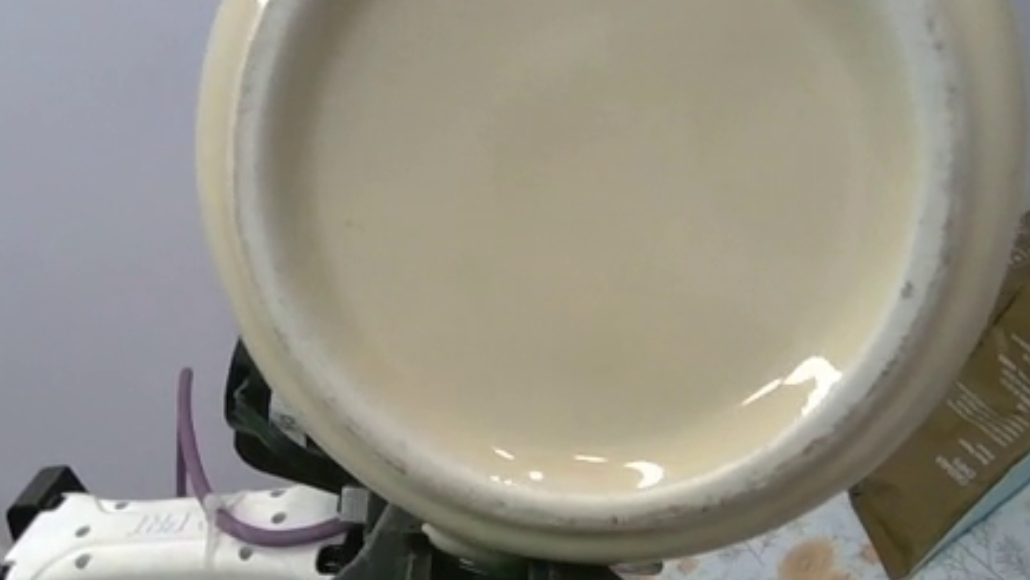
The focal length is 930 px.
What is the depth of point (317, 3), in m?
0.090
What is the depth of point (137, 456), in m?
0.770
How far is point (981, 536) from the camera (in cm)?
58.9
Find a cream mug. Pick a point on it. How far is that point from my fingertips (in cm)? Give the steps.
Where the fingertips would meet: at (487, 499), depth ≈ 14.9 cm
Cream mug: at (613, 116), depth ≈ 9.0 cm
Ahead = object depth − fingertip depth = 9.0 − 14.9 = -5.9 cm
Right of the fingertips ≈ 1.3 cm
Down from the fingertips ≈ -4.5 cm
Total distance = √(ahead² + right² + down²) = √((-5.9)² + 1.3² + (-4.5)²) = 7.5 cm
